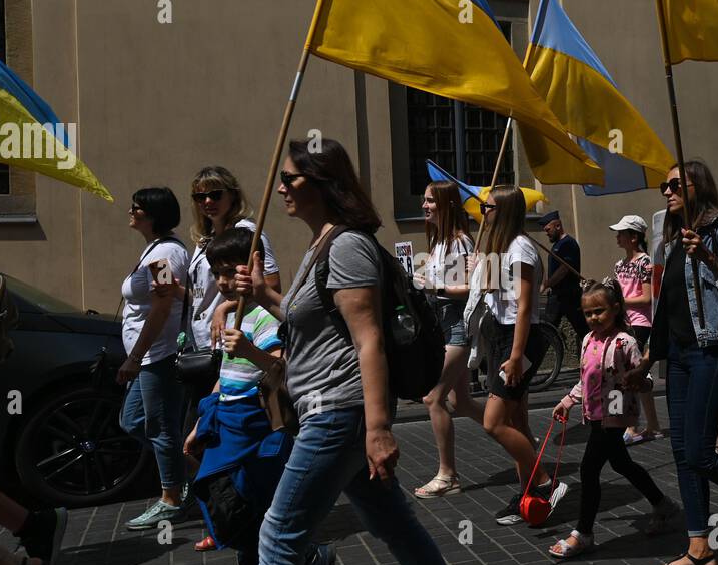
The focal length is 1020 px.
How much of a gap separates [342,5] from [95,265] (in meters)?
7.65

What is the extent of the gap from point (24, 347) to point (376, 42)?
320 cm

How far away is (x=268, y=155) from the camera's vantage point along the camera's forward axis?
12426mm

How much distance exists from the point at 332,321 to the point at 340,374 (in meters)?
0.18

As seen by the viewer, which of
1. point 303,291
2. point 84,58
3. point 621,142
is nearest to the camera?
point 303,291

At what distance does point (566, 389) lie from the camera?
10.9 meters

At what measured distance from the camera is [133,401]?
5841mm

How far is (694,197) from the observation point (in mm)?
4601

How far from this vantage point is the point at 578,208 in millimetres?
13634

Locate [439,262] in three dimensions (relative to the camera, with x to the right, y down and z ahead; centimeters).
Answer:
(50, -12, 628)

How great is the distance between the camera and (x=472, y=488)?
6439mm

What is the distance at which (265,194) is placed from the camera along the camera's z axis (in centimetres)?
389

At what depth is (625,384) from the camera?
4.97 m

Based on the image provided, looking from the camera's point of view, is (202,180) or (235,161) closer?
(202,180)

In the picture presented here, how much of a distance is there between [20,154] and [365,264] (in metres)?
2.94

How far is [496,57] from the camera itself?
459 cm

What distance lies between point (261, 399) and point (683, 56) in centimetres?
239

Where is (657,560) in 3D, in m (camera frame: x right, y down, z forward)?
(1.42, 1.33, 4.69)

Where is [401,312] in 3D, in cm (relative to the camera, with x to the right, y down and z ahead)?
(14, 10, 338)

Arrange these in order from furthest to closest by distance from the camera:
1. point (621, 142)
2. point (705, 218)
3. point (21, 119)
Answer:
point (621, 142)
point (21, 119)
point (705, 218)

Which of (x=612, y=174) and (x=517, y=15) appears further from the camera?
(x=517, y=15)

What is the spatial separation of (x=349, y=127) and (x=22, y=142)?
7371 millimetres
